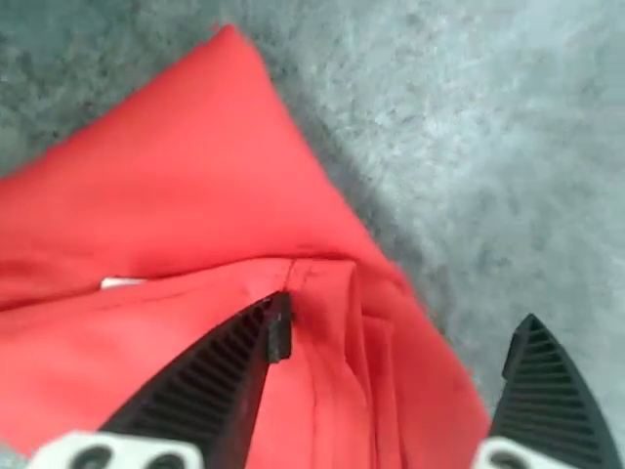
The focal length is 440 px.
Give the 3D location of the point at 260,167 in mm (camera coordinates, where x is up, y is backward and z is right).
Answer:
(20, -129, -18)

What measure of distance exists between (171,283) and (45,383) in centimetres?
4.6

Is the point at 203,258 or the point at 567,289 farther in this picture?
the point at 567,289

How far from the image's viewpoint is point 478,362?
0.169 m

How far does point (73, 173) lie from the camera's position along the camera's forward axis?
0.127 meters

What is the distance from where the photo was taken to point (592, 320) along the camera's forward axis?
16.7 centimetres

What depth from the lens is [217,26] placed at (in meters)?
0.125

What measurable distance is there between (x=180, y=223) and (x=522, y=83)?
113mm

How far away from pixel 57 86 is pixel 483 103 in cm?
12.7

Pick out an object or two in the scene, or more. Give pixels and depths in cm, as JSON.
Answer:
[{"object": "red shirt", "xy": [177, 216], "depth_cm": 13.1}]

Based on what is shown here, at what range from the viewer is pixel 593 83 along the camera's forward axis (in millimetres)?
138

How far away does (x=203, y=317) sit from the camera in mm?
139

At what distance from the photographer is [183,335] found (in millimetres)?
139

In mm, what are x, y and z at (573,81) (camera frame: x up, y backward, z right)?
(48, -137, 78)

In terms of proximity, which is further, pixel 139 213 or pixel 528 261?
pixel 528 261

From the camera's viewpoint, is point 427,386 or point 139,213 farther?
point 427,386

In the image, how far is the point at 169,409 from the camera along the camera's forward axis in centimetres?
8.3
